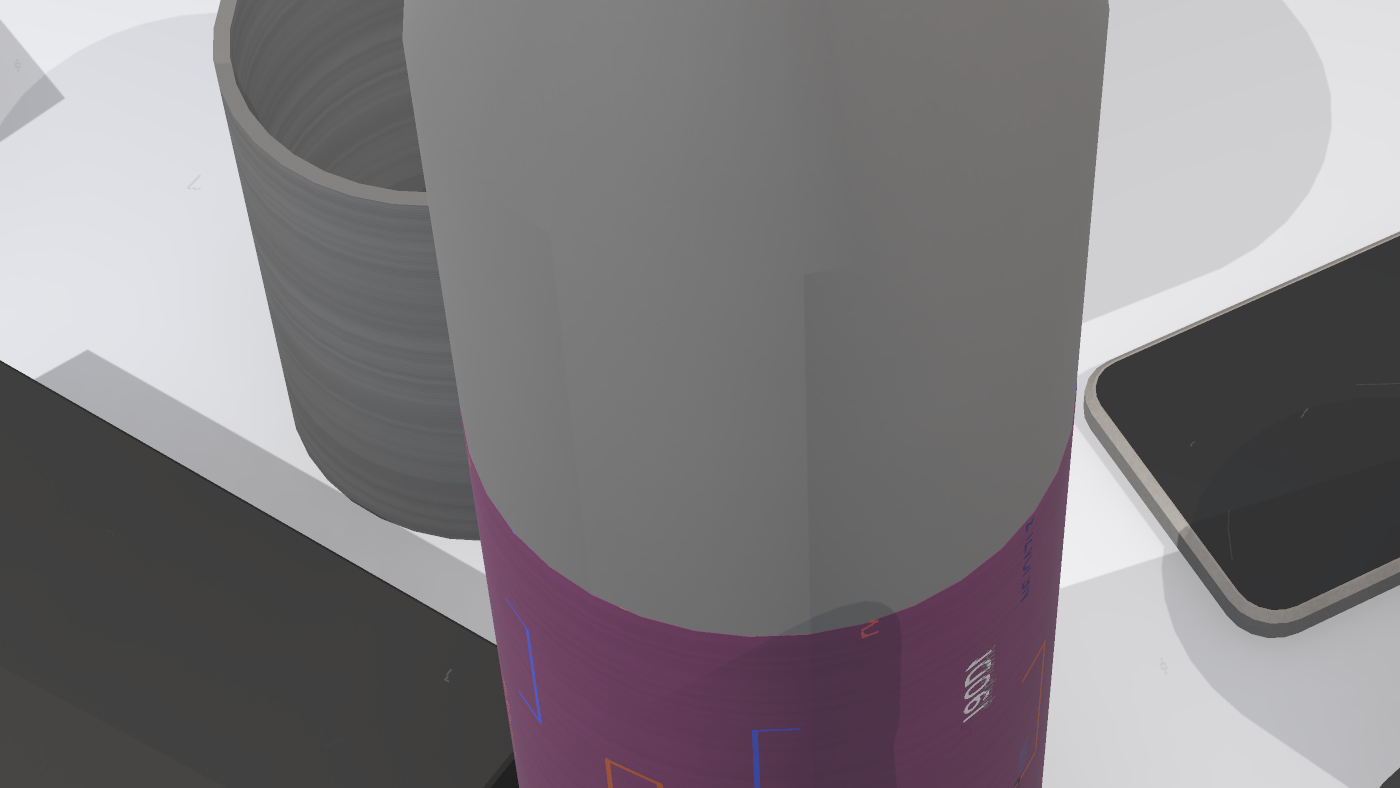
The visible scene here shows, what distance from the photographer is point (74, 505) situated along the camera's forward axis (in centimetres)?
62.7

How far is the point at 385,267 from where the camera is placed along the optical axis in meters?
0.590

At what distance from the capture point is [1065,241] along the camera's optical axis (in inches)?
16.71

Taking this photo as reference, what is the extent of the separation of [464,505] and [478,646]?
4.8 centimetres

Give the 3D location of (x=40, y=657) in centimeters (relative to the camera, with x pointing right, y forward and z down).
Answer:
(-11.9, 60.7, 4.7)

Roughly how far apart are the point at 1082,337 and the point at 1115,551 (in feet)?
0.171

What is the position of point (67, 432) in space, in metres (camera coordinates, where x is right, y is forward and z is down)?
(-0.120, 0.637, 0.007)

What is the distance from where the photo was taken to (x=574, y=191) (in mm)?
395

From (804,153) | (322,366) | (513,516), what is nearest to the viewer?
(804,153)

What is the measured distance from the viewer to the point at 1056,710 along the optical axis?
0.627m

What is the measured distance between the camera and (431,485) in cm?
64.2

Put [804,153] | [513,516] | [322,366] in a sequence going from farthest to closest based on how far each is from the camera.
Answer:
[322,366] > [513,516] > [804,153]

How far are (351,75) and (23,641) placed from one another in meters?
0.128

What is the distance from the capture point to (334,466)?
2.155ft

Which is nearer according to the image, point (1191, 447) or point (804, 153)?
point (804, 153)

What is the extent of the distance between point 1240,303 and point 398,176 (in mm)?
172

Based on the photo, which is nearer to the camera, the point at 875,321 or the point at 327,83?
the point at 875,321

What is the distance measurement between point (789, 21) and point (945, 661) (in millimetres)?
125

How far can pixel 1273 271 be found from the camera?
688mm

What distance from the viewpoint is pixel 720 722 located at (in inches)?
18.69

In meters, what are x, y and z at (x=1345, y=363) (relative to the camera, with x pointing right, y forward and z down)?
(0.127, 0.663, -0.006)

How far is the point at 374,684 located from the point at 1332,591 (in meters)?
0.180
